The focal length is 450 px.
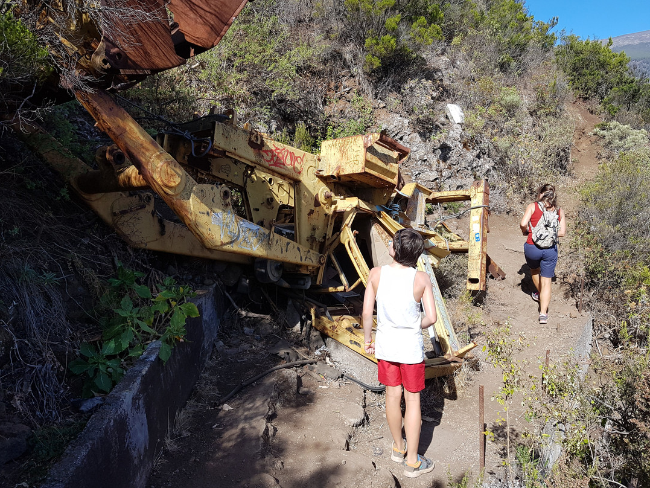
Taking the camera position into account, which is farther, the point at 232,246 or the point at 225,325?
the point at 225,325

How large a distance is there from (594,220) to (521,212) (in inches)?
104

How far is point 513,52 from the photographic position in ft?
49.7

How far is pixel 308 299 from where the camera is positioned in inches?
208

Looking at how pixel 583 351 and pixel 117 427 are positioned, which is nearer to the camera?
pixel 117 427

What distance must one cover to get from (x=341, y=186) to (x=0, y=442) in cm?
380

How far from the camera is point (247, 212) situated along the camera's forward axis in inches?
189

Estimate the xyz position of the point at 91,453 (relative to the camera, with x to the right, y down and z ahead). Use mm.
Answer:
(-1155, 1037, 2206)

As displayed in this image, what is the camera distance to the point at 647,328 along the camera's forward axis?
4225 millimetres

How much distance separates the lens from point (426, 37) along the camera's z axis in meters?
11.5

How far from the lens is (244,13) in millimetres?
10054

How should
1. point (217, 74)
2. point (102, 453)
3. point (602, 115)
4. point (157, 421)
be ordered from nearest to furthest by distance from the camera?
point (102, 453) < point (157, 421) < point (217, 74) < point (602, 115)

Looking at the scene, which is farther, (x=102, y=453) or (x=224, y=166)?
(x=224, y=166)

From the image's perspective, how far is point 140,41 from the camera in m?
2.70

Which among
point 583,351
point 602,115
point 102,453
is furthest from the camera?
point 602,115

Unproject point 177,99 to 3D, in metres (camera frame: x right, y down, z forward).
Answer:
(-2.29, -2.24, 6.91)

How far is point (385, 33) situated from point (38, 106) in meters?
10.1

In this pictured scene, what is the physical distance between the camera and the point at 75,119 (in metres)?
5.11

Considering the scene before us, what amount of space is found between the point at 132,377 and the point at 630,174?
9.22 m

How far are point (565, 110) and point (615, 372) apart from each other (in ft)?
43.5

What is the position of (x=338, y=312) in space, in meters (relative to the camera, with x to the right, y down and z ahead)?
(0.16, 0.83, 5.41)

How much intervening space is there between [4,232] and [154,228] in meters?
1.23

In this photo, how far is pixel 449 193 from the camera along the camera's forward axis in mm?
6701
